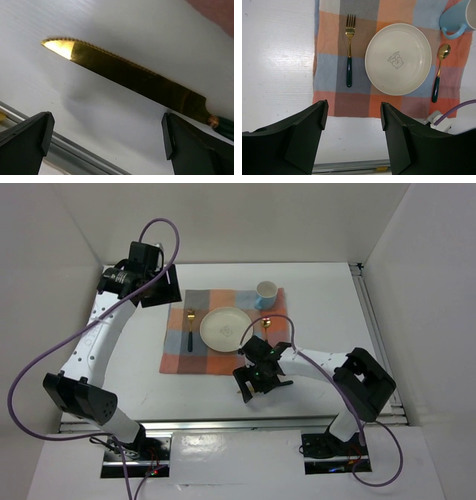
Between pixel (228, 87) and pixel (145, 97), the lens is nearest to pixel (228, 87).
The estimated depth of the gold knife at pixel (127, 71) from the camera is 133 millimeters.
Measured from the camera, pixel (103, 66) is 135 millimeters away.
